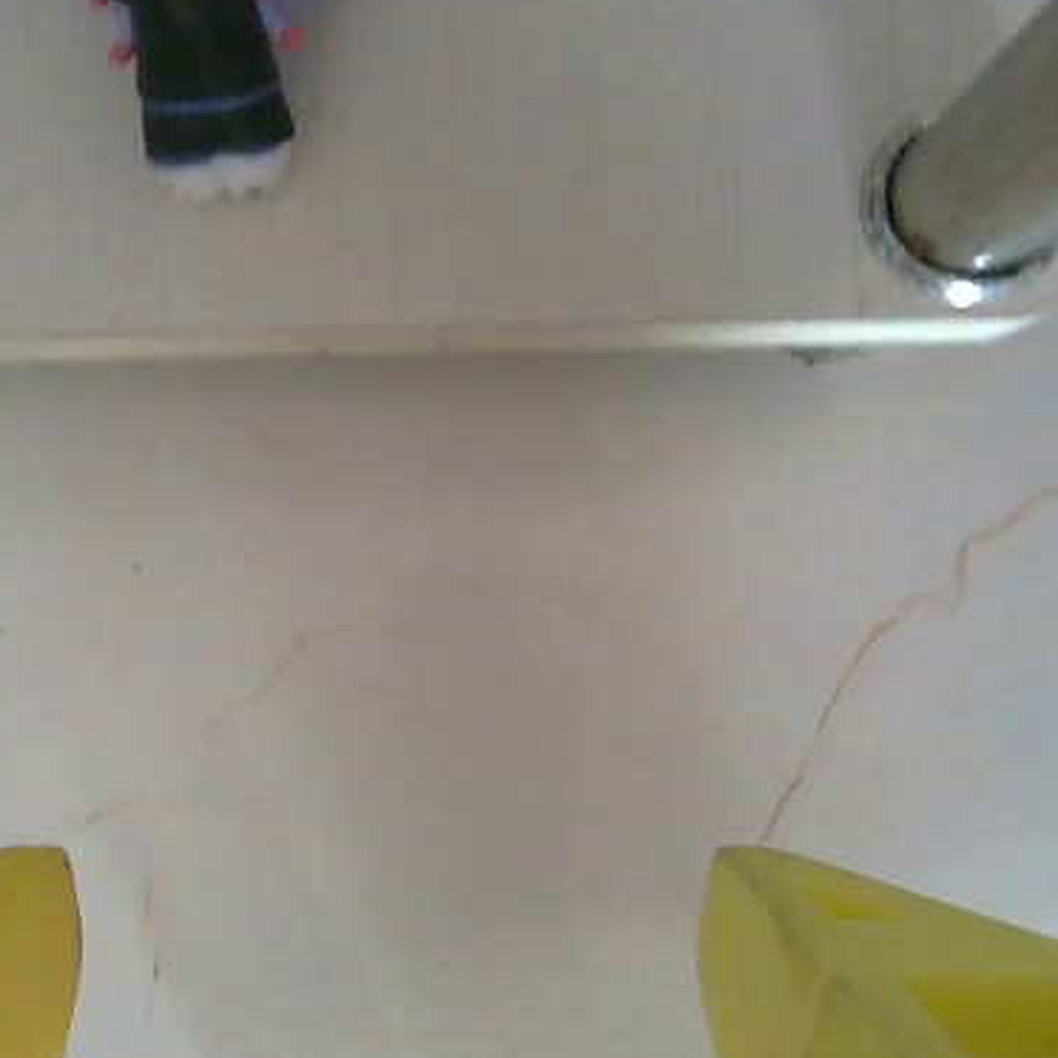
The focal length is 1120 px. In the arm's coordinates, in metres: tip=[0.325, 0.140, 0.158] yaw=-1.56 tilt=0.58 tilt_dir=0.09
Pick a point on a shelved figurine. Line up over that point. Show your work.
Shelved figurine: pixel (197, 9)
Where the gripper would land: (423, 739)
Error right in the image ≈ -0.031 m
Error up in the image ≈ 0.112 m
Image right, in the arm's axes = (cos(yaw), sin(yaw)) = (cos(-1.56), sin(-1.56)) = (0.011, -1.000)
Image up, in the arm's axes = (-sin(yaw), cos(yaw)) = (1.000, 0.011)
Move = error right × image right + error up × image up = -0.031 × (0.011, -1.000) + 0.112 × (1.000, 0.011) = (0.112, 0.032) m
New position = tip + move = (0.325, 0.140) + (0.112, 0.032) = (0.437, 0.172) m
Length of the move = √(0.112² + 0.032²) = 0.116 m
Already lined up (within 0.02 m)? 0.116 ≥ 0.02, so no
